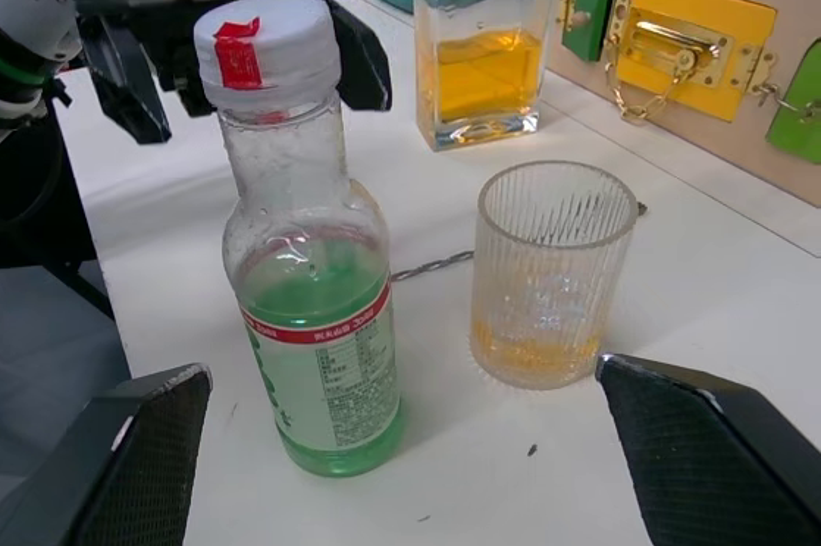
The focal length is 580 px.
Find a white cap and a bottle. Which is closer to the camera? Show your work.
White cap: at (266, 41), depth ≈ 14.3 cm
Bottle: at (317, 269), depth ≈ 19.2 cm
Comparison: 14.3 < 19.2
Answer: white cap
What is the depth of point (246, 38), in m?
0.143
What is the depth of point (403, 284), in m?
0.356
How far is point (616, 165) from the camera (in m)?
0.425
